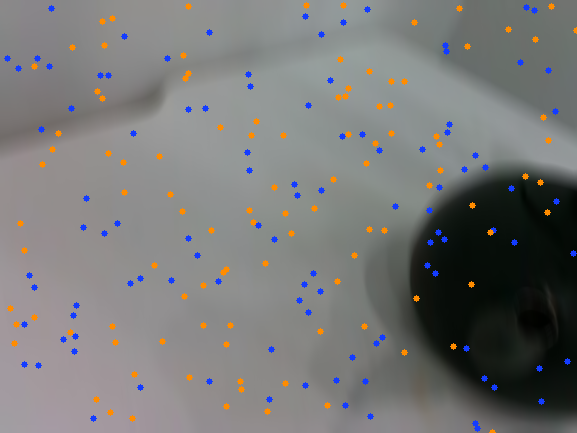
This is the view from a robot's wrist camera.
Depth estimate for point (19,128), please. 13.9 inches
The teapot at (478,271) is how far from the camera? 9.2 inches
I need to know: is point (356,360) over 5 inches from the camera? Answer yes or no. yes
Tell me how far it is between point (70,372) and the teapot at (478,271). 6.8 inches
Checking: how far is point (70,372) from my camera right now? 8.8 inches
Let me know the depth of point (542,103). 29.7 inches
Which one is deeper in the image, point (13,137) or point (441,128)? point (441,128)
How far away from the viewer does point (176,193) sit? 12.6 inches
